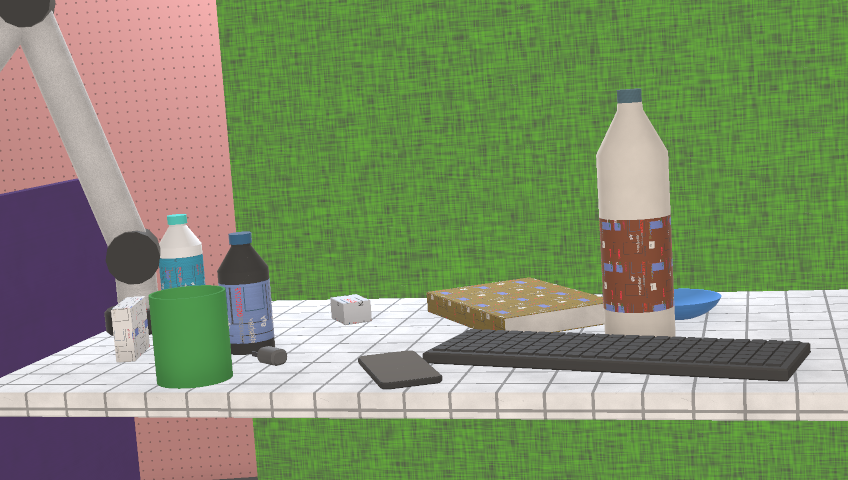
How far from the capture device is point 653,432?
2273 millimetres

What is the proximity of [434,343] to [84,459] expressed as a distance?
67.2 cm

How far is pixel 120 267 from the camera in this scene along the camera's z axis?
1833 mm

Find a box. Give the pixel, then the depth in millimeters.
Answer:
(351,309), 1823 millimeters

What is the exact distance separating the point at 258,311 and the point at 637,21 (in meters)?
0.893

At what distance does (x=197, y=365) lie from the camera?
1.512m

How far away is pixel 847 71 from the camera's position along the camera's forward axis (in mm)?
2103

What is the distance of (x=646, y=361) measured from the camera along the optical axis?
143.6 centimetres

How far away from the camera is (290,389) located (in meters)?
1.476

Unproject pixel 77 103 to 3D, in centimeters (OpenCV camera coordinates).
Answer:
(-48.7, -19.2, 180.9)

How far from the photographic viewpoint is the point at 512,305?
68.18 inches

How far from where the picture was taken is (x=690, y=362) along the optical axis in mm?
1417

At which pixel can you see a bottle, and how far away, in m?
(180, 255), 1.957 m

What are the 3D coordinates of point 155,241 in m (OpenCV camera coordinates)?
(-0.389, 0.002, 1.862)

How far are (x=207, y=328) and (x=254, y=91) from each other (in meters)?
0.932

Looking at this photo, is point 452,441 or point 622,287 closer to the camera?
point 622,287

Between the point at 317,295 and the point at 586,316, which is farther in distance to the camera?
the point at 317,295

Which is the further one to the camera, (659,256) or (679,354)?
(659,256)

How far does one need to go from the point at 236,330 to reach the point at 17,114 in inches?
104.63
